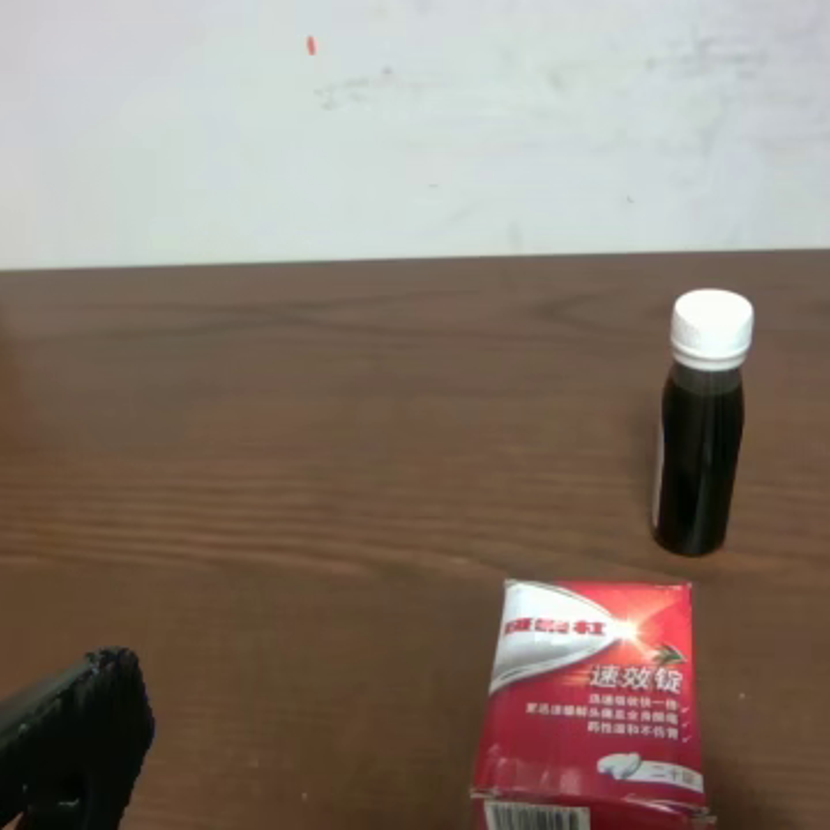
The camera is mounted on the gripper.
To fit around the white cap, the fingers should spread three centimetres.
The bottle measures three centimetres across.
The red box is at a depth of twenty centimetres.
